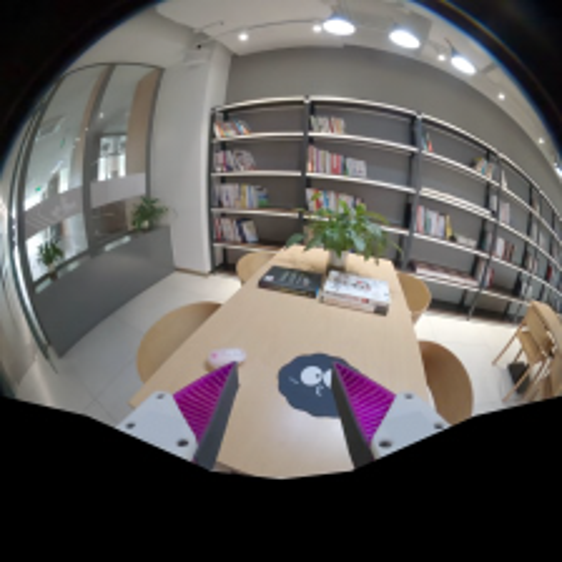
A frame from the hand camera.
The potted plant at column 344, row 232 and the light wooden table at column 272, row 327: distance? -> 0.51 m
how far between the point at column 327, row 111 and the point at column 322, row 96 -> 0.28 m
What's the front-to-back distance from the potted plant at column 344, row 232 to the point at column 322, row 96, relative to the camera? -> 0.62 m
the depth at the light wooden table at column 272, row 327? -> 0.69 m
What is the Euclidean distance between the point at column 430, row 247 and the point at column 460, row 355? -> 1.26 m
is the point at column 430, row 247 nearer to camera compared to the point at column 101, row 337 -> no
